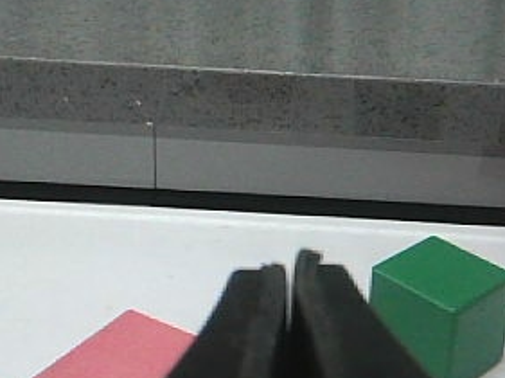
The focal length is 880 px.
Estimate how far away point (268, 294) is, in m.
0.11
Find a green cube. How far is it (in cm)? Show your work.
Position in the image: (439, 296)
Edge pixels: (406, 251), (501, 359)
Size in the image = √((501 − 406)² + (359 − 251)²) = 144 px
Actual size ≈ 6.9 cm
Distance = focal length × actual size / size in the image = 880 × 6.9 / 144 = 42.2 cm
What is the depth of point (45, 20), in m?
0.61
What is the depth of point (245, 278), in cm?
11.9
